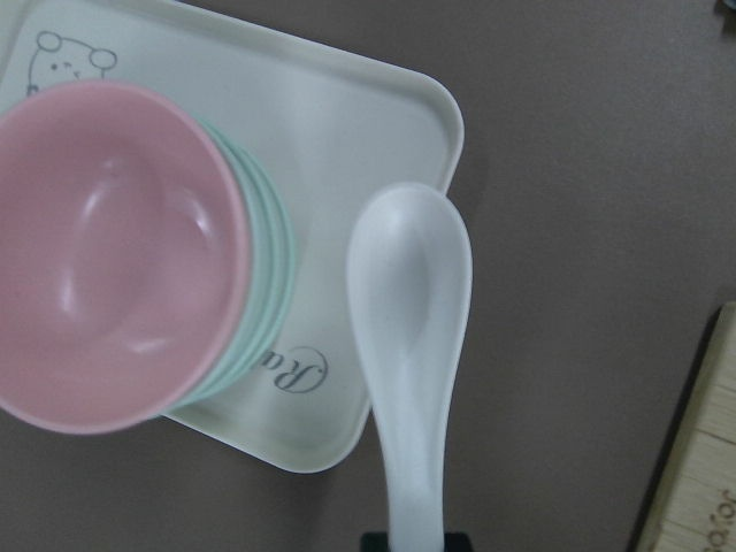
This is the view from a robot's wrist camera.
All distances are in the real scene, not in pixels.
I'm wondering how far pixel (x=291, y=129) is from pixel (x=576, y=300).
About 179 mm, straight-line.
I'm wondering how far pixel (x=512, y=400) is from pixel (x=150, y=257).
About 194 mm, straight-line.
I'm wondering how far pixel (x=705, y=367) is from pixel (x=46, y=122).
About 318 mm, straight-line.
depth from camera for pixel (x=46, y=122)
Maybe 219 mm.
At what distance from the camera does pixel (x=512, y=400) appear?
Somewhere near 273 mm.
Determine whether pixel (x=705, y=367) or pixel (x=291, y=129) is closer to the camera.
The nearer one is pixel (x=705, y=367).
